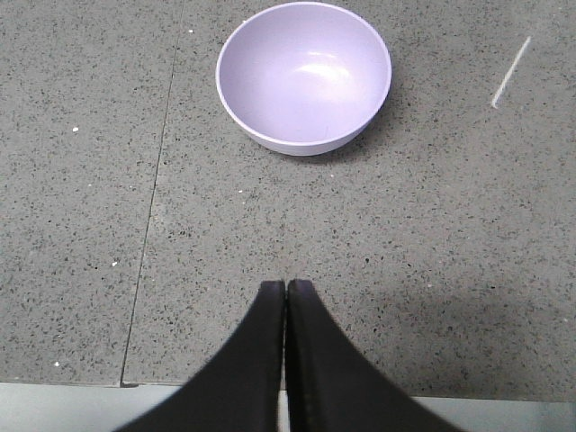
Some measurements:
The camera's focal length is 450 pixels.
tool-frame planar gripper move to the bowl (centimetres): right: 2, up: 4
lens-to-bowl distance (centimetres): 39
